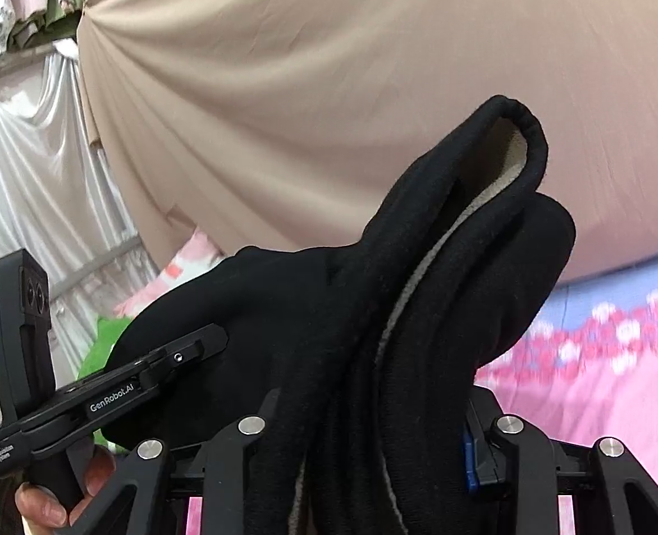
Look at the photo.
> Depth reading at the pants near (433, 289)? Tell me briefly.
Maybe 3.2 inches.
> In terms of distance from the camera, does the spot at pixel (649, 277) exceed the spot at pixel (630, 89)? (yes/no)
yes
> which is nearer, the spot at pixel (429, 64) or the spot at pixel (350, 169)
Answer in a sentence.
It's the spot at pixel (429, 64).
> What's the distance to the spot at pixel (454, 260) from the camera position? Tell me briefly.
About 3.3 inches from the camera.
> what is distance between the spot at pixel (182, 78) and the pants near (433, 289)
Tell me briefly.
Around 25.2 inches.
